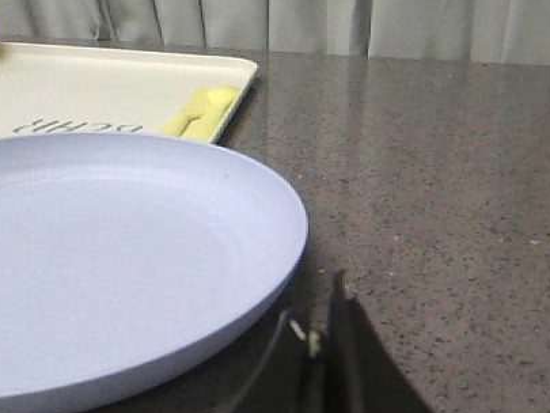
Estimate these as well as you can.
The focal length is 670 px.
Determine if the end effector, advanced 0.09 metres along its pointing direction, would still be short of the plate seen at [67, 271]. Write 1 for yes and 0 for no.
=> 1
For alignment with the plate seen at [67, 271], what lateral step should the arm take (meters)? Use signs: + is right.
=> -0.116
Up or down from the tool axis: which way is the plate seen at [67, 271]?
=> down
